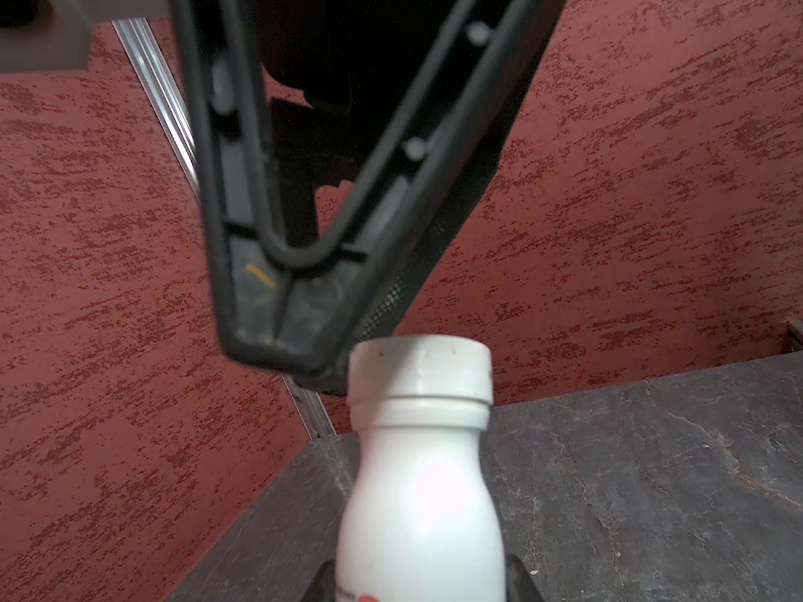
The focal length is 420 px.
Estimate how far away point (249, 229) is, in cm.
5.6
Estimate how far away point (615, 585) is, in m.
0.298
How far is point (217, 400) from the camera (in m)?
0.642
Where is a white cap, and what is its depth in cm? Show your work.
Position in the image: (408, 365)
Edges: (349, 369), (491, 370)
Span in pixels = sqrt((491 - 349)^2 + (370 - 369)^2) = 142 px
Real span ≈ 2.9 cm
Depth = focal length * real span / span in pixels = 420 * 2.9 / 142 = 8.6 cm
